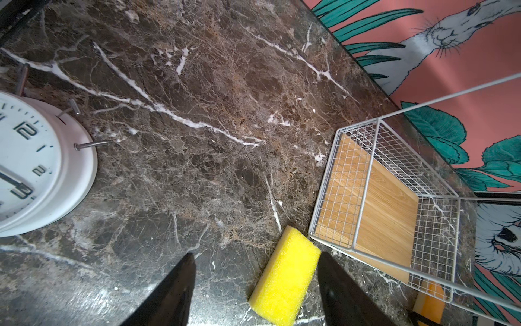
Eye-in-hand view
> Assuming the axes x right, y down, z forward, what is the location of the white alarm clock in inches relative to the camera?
(-6.6, 0.5, 5.8)
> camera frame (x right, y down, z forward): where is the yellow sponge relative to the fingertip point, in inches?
(1.2, 5.3, 6.3)
